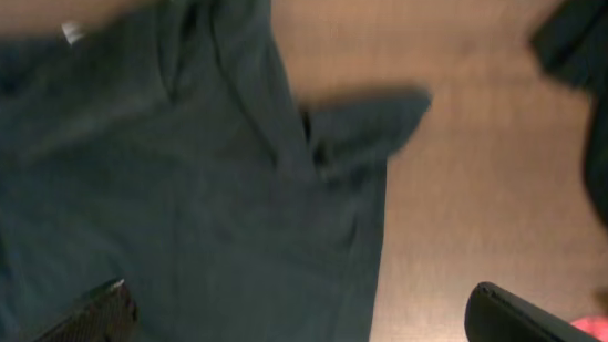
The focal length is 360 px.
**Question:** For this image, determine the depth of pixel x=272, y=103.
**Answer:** That's 35.4 cm.

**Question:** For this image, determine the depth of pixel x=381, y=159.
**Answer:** That's 35.0 cm.

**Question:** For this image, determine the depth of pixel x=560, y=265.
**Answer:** That's 34.1 cm.

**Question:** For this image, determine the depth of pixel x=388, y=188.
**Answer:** That's 34.7 cm.

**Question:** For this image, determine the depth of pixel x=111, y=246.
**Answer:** That's 33.4 cm.

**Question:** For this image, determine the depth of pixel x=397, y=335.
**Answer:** That's 33.0 cm.

